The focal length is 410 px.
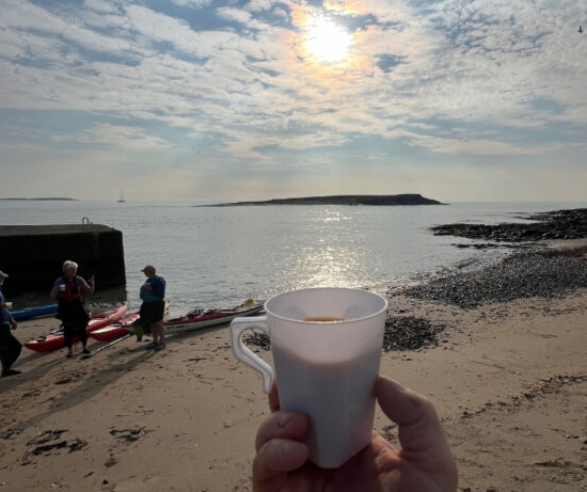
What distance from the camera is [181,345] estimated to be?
10149 mm

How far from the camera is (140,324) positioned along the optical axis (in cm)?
1029

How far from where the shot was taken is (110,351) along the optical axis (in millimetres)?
9931

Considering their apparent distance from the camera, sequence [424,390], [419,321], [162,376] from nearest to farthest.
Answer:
1. [424,390]
2. [162,376]
3. [419,321]

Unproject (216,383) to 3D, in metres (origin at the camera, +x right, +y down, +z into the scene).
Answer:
(-1.36, 2.45, 7.25)

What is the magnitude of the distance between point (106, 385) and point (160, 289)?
8.98 ft

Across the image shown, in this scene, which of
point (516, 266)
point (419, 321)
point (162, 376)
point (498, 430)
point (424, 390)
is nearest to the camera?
point (498, 430)

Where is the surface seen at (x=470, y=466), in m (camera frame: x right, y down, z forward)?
(1.80, 2.25, 3.99)

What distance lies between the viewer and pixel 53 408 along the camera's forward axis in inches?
270

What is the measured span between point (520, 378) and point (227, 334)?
6.95 metres

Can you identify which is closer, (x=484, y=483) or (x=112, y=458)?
(x=484, y=483)

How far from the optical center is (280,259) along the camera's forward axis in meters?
32.6

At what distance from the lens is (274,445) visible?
1.50 metres

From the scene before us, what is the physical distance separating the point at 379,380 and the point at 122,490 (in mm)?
3993

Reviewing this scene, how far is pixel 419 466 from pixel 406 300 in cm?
1354

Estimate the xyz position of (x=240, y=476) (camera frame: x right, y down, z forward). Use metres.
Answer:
(-0.56, 2.48, 4.32)

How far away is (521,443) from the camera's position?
4.35 m

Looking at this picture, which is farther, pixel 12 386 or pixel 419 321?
pixel 419 321

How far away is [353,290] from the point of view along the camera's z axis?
5.86 ft

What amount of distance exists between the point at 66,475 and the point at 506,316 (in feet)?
33.6

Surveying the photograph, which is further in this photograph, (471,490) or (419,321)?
(419,321)

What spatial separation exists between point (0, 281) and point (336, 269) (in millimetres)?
21021

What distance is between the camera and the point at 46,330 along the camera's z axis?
1266 cm
